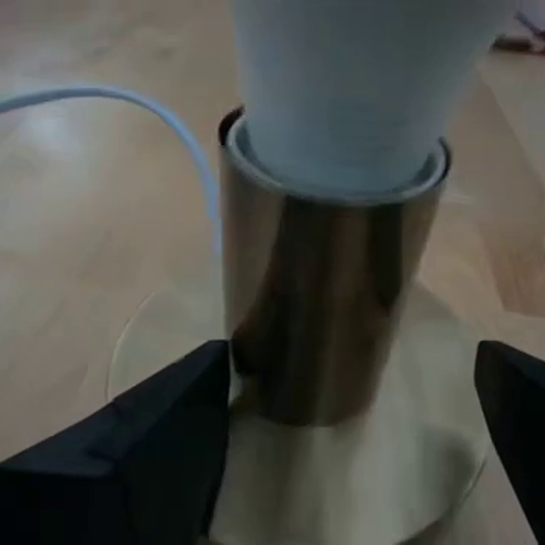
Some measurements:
Question: How far left/right must the TCP travel to sit in line with the socket located at 329,320?
Answer: Left by 0.006 m.

